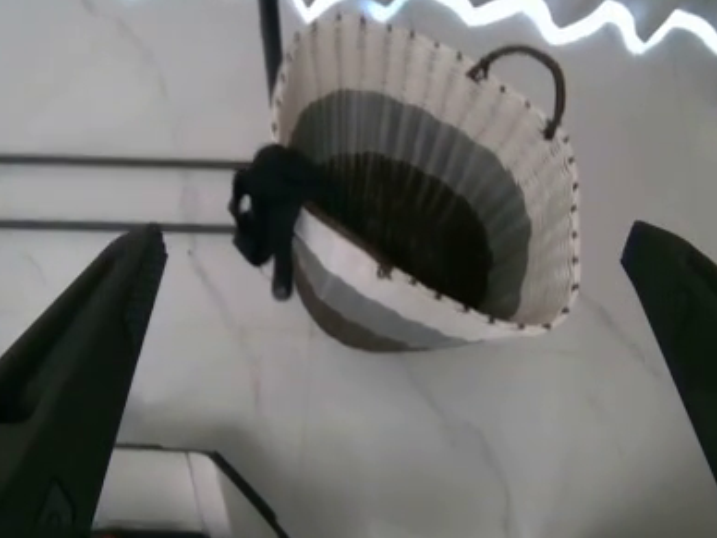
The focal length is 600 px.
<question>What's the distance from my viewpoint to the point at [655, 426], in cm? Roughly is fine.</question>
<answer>roughly 115 cm</answer>
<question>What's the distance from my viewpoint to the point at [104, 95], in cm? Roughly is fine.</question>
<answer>roughly 125 cm</answer>
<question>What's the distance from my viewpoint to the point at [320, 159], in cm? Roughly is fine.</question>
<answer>roughly 106 cm</answer>
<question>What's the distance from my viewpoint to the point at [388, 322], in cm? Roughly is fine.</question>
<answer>roughly 90 cm</answer>
